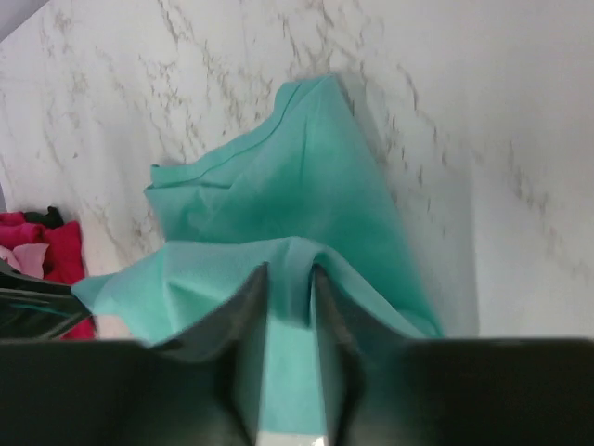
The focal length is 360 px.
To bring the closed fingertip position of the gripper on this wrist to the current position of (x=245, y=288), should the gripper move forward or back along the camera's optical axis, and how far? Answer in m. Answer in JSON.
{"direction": "back", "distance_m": 0.032}

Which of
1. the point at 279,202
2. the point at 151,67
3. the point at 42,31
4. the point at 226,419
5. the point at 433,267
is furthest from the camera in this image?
the point at 42,31

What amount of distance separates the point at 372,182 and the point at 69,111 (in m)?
0.39

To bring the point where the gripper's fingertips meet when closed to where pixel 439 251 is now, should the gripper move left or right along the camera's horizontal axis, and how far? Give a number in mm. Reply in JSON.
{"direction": "right", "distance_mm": 85}

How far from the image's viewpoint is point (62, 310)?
25.2 cm

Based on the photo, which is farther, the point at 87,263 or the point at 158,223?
the point at 87,263

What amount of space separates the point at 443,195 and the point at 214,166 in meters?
0.18

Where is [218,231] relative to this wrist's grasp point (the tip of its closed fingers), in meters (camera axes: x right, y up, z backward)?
(-0.060, 0.014, -0.144)

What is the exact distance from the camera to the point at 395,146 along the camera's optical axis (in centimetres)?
21.2

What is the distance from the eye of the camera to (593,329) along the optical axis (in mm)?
174

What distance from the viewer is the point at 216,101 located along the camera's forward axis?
28.7cm

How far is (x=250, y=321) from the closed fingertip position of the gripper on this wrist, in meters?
0.06

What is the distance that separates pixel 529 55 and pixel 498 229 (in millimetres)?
85

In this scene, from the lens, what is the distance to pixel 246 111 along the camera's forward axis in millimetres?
271

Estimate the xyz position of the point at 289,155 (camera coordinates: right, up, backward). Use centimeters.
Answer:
(-0.4, 4.6, -24.3)

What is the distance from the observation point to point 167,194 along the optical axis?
330 millimetres

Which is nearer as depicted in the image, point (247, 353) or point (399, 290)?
point (247, 353)

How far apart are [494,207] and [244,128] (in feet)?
0.59

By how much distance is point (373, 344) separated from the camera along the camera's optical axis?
0.07 metres

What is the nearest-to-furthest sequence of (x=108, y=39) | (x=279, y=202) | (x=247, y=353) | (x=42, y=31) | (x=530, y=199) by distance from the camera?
(x=247, y=353), (x=530, y=199), (x=279, y=202), (x=108, y=39), (x=42, y=31)

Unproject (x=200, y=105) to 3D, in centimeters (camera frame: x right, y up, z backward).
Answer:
(-7.9, 9.8, -29.8)

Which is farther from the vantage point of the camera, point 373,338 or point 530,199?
point 530,199

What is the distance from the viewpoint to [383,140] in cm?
21.5

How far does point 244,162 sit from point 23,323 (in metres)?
0.19

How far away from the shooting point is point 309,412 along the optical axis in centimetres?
24.8

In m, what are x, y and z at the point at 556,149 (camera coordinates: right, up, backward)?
(0.123, 0.035, -0.168)

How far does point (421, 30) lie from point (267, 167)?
12.4cm
